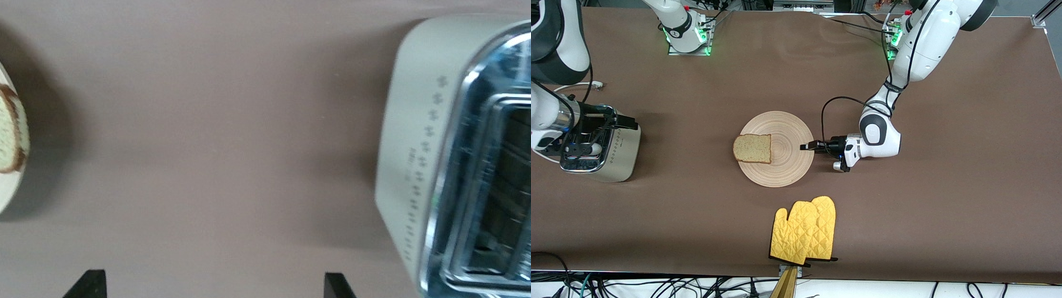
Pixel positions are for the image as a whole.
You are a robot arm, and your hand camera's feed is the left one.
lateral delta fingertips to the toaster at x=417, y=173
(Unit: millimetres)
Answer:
160 to the right
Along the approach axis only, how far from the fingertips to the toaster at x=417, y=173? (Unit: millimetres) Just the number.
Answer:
149
